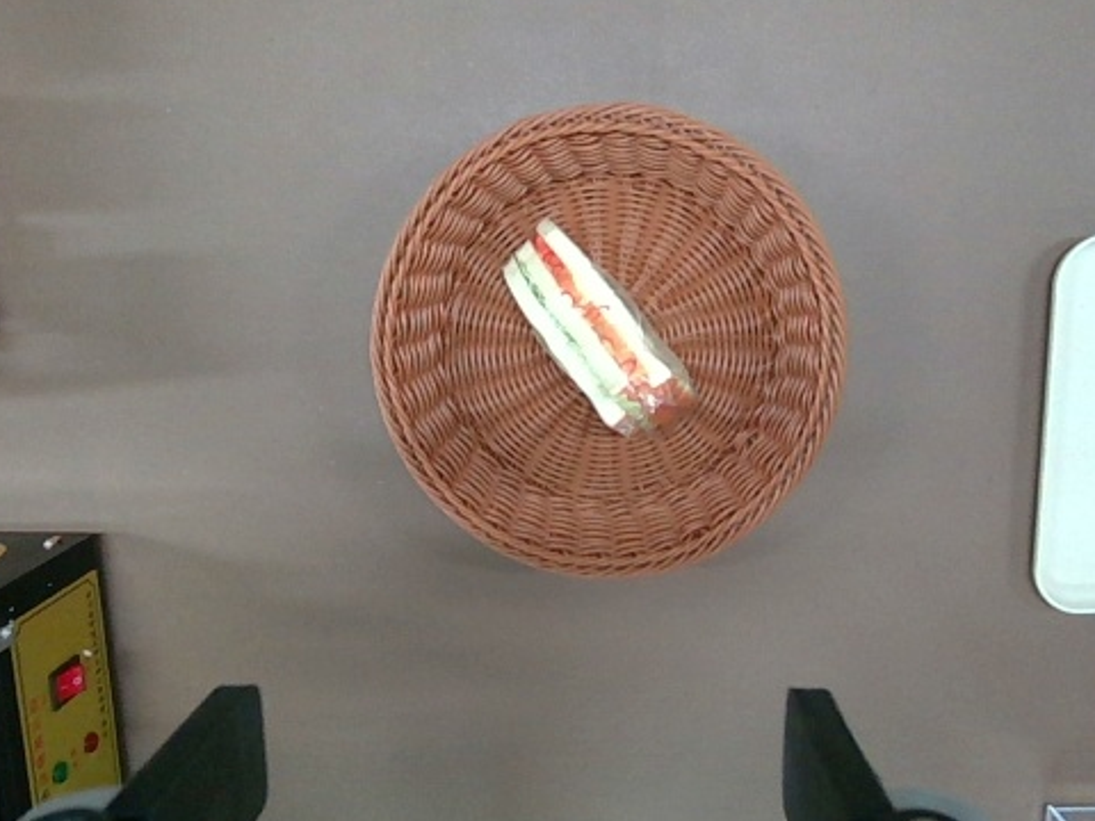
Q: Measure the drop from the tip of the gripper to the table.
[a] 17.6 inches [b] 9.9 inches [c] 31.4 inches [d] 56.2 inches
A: a
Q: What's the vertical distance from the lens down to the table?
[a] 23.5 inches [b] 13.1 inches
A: a
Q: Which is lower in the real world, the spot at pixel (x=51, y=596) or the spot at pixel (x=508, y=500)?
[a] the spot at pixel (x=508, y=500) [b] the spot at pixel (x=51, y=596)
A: a
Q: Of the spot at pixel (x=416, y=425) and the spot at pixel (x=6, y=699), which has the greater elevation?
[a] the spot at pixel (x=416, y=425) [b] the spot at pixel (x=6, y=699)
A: b
